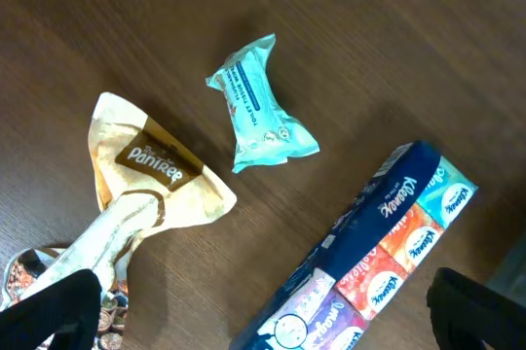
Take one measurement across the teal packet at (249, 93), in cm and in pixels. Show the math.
Real span: about 11.0 cm
Opposite edges: (234, 53), (277, 164)
Span in pixels = sqrt((277 - 234)^2 + (164 - 53)^2) = 119 px
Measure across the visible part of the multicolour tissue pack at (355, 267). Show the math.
Real span: about 7.8 cm
Opposite edges: (322, 240), (391, 298)
Span in pixels = sqrt((391 - 322)^2 + (298 - 240)^2) = 90 px
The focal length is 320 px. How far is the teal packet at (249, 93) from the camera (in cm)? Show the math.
Distance = focal length * real span / span in pixels = 320 * 11.0 / 119 = 29.6 cm
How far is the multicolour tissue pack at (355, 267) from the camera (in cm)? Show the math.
Distance = focal length * real span / span in pixels = 320 * 7.8 / 90 = 27.7 cm
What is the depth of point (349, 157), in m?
0.342
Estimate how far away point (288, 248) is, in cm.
32.3
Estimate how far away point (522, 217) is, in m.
0.364
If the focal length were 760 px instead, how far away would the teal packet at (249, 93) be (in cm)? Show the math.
Distance = focal length * real span / span in pixels = 760 * 11.0 / 119 = 70.3 cm
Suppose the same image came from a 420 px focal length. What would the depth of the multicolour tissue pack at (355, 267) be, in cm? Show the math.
Distance = focal length * real span / span in pixels = 420 * 7.8 / 90 = 36.4 cm
